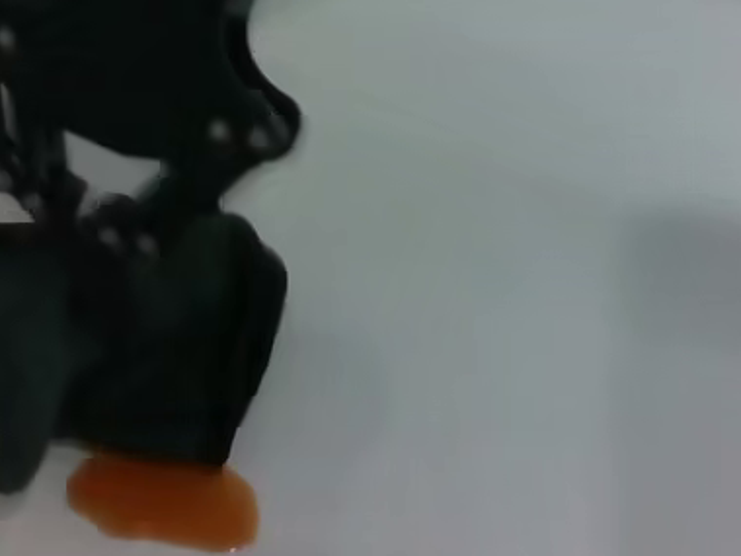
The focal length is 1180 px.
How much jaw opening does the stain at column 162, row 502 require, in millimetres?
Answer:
Roughly 21 millimetres.
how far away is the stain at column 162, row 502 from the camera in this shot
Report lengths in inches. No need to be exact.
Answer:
Roughly 12 inches.
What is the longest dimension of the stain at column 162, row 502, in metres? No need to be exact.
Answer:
Roughly 0.05 metres.
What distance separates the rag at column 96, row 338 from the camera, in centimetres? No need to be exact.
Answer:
Roughly 30 centimetres.
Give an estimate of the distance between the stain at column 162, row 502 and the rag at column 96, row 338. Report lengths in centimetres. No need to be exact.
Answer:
Roughly 5 centimetres.
